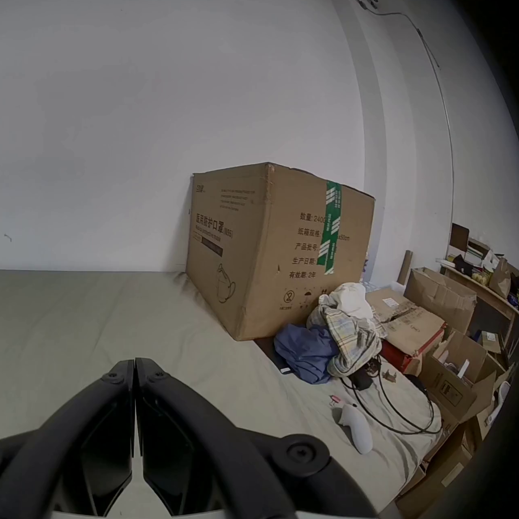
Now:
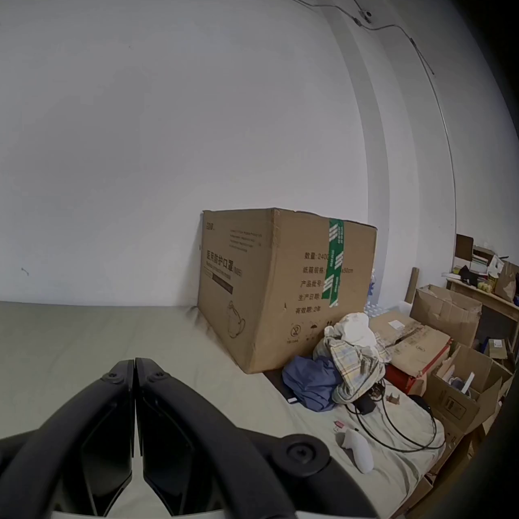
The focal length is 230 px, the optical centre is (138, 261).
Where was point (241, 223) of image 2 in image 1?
[233, 181]
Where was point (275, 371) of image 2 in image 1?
[266, 339]
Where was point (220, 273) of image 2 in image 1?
[209, 236]
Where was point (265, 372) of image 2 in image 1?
[256, 339]
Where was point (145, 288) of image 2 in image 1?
[132, 253]
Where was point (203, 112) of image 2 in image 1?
[196, 74]
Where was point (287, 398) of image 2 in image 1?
[280, 368]
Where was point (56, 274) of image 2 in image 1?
[40, 239]
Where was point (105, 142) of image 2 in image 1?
[91, 102]
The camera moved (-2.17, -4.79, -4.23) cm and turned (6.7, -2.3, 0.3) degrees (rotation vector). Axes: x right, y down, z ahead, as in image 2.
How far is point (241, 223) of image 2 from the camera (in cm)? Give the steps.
In image 1: (233, 181)
Lens distortion: too large to triangulate
Estimated depth ≈ 70.9 cm
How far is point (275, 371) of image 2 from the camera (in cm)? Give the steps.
In image 1: (266, 339)
Lens distortion: too large to triangulate
Estimated depth ≈ 60.5 cm
